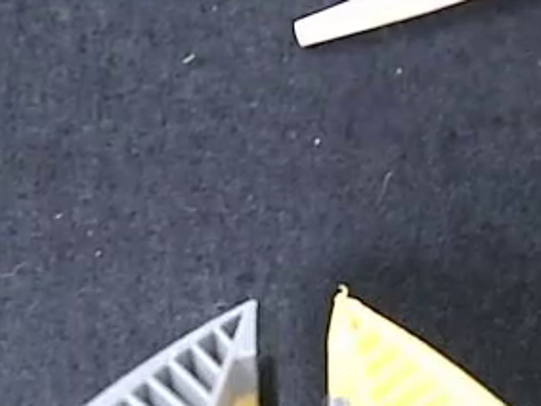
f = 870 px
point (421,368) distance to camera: 104 mm
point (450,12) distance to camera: 129 mm
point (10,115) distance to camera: 146 mm
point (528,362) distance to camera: 125 mm
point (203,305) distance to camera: 137 mm
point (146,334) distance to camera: 139 mm
